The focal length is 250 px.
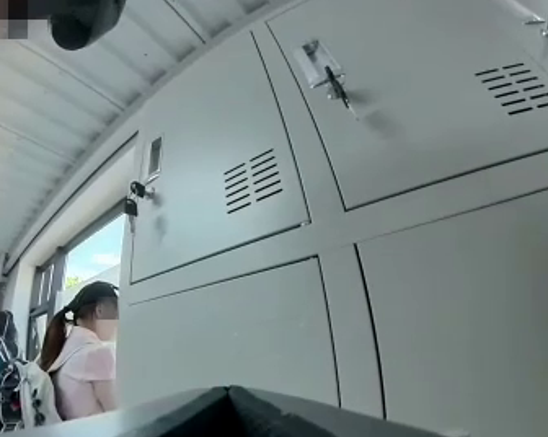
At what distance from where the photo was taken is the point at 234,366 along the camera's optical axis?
0.630ft

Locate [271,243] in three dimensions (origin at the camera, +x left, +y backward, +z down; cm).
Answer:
(0.2, -23.0, 2.3)

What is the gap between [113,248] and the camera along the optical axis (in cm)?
177.0

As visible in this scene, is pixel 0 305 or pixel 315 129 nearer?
pixel 315 129

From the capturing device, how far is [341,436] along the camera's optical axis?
0.06 m

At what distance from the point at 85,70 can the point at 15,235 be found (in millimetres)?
2544

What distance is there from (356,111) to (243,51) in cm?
27.3

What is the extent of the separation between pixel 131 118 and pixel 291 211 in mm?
1619

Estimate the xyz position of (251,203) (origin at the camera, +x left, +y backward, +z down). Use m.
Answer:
(0.023, -0.260, -0.016)

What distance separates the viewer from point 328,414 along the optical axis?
72 millimetres

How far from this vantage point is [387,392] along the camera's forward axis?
140 mm

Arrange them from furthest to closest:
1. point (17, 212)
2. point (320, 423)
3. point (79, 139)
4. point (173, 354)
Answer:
point (17, 212), point (79, 139), point (173, 354), point (320, 423)

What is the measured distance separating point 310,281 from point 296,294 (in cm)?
1.6

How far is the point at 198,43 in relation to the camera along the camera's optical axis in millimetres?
1320

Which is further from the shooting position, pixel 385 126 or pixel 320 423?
pixel 385 126

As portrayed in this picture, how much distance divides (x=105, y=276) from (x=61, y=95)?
4.594 feet

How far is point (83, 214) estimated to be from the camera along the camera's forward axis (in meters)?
1.85

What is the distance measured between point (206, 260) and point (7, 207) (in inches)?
122.54

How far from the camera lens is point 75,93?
127.7cm

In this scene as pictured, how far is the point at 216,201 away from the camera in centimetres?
28.5

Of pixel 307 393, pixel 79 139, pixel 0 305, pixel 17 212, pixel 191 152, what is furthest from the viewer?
pixel 0 305

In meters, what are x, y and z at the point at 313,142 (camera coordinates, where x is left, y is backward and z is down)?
(-0.041, -0.258, -0.078)

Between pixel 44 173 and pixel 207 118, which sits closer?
pixel 207 118
